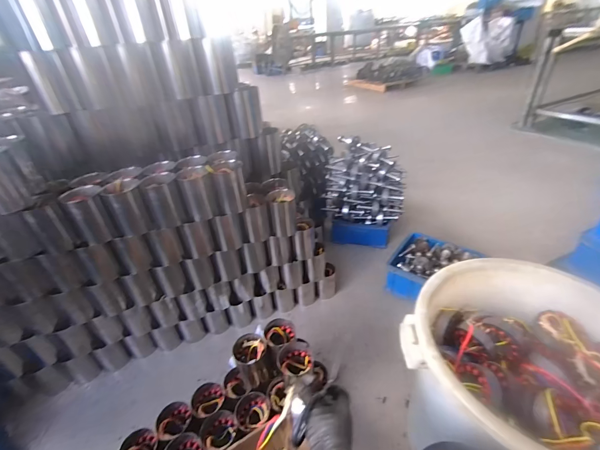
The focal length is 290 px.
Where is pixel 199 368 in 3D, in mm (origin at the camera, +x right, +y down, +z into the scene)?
(-392, 562, 1137)

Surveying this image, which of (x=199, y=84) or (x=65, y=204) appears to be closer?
(x=65, y=204)

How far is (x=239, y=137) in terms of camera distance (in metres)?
1.058

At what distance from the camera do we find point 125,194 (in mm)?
737

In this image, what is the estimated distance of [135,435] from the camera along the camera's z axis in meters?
0.745

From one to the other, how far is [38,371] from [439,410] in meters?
1.141

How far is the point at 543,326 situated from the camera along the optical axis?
0.611 m

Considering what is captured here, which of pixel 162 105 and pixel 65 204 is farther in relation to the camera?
pixel 162 105

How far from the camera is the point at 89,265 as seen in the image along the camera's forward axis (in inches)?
31.59

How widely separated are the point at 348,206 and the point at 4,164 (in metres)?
1.123

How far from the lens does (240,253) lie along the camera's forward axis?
3.163 feet

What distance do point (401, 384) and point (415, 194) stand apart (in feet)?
6.148

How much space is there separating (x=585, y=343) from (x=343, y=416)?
525mm

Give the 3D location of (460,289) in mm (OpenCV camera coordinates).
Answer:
(391, 156, 706)

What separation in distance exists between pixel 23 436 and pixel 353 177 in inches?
54.59

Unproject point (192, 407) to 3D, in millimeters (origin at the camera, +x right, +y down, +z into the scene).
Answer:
(-293, 497, 791)

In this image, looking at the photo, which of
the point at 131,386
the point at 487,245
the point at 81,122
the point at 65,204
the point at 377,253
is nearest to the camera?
the point at 65,204

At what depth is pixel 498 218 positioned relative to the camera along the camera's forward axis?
2.130 metres

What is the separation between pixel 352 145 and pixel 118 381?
128.5cm

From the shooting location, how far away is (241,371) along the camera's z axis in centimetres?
78.7

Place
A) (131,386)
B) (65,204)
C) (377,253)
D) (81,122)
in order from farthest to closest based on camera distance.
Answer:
(377,253), (131,386), (81,122), (65,204)

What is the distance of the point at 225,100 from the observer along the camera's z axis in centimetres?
97.8

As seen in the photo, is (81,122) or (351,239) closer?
(81,122)
